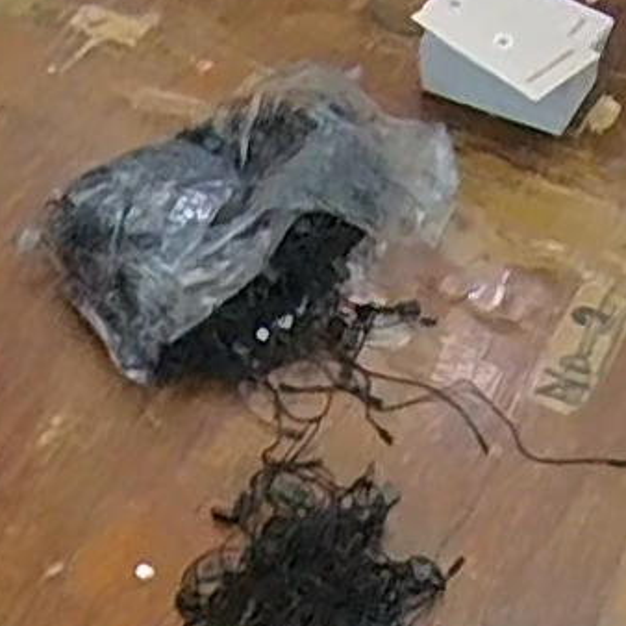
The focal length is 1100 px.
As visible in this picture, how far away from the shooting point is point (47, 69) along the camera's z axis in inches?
23.66

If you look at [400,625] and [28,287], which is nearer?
[400,625]

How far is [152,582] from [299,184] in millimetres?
173

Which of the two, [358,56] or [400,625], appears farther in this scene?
[358,56]

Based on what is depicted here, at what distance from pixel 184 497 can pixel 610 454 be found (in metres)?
0.17

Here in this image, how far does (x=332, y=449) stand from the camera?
1.451 feet

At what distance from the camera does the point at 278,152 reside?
491mm

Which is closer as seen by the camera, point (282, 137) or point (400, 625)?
point (400, 625)

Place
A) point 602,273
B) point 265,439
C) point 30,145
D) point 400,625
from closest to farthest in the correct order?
point 400,625, point 265,439, point 602,273, point 30,145

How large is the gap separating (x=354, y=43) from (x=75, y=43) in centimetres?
15.5

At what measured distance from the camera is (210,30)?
623 mm

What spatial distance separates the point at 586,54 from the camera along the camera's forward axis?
1.699ft

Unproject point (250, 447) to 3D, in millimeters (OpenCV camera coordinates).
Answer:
(-25, 54, 448)

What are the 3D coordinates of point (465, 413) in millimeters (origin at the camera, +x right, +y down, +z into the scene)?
(63, 41, 451)

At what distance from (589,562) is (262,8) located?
0.37 m

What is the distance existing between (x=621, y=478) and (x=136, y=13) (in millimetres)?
380

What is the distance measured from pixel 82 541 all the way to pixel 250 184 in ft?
0.55

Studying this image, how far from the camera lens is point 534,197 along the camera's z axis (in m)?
0.53

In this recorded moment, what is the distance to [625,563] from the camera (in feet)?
1.34

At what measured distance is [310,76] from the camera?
523 mm

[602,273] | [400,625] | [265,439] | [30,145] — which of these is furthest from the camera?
[30,145]

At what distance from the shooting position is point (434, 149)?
46.3cm

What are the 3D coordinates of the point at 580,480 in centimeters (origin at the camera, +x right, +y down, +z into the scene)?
(10.6, 6.6, 43.3)
